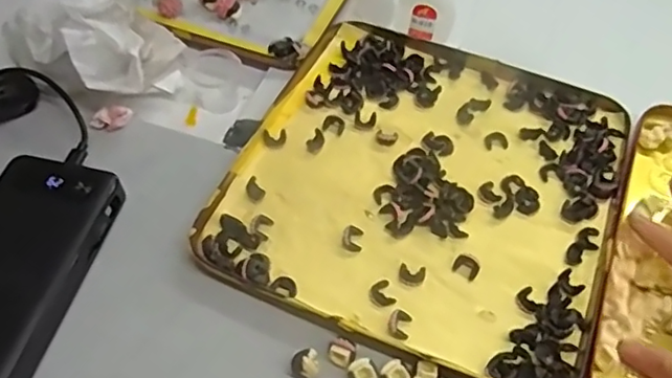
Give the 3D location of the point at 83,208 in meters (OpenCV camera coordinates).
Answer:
(-0.152, 0.012, 0.375)

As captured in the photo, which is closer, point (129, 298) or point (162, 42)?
point (129, 298)

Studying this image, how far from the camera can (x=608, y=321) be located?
0.35 meters

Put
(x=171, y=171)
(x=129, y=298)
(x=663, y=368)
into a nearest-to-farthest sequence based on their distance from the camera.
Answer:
(x=663, y=368), (x=129, y=298), (x=171, y=171)

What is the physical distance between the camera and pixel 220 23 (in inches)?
20.19

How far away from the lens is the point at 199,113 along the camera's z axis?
18.31 inches

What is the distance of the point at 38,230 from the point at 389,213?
8.37 inches

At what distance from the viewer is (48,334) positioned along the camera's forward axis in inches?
13.65

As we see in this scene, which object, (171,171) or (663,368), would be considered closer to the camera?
(663,368)

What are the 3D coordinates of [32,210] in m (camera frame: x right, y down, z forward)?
(-0.180, 0.013, 0.372)

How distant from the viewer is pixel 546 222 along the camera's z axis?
0.40 metres

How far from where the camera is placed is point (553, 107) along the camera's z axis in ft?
1.48

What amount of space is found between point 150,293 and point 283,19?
25.5cm

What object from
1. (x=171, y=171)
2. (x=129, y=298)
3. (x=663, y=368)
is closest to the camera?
(x=663, y=368)

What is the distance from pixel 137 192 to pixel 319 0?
0.757 ft

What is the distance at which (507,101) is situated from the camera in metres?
0.46

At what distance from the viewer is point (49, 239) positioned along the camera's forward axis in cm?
36.2

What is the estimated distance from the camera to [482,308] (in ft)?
1.21

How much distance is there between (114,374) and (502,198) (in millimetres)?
262

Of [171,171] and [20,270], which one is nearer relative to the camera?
[20,270]

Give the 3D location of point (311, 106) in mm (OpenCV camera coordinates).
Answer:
(-18, -62, 455)

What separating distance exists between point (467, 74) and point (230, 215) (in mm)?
216

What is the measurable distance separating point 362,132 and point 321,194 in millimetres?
59
